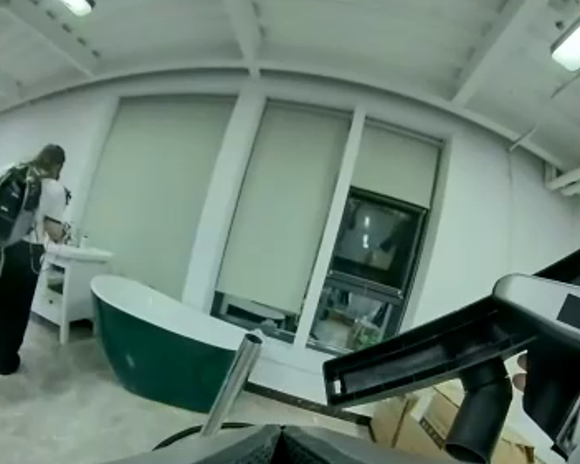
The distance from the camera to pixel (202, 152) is 2.3 metres.
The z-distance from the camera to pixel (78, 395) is 1.0 metres.
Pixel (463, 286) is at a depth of 1.7 metres.
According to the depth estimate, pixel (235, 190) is 2.1 metres from the camera.
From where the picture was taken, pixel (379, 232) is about 2.1 metres away.
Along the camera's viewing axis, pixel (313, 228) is 2.1 metres out.
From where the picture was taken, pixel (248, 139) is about 2.2 metres away.
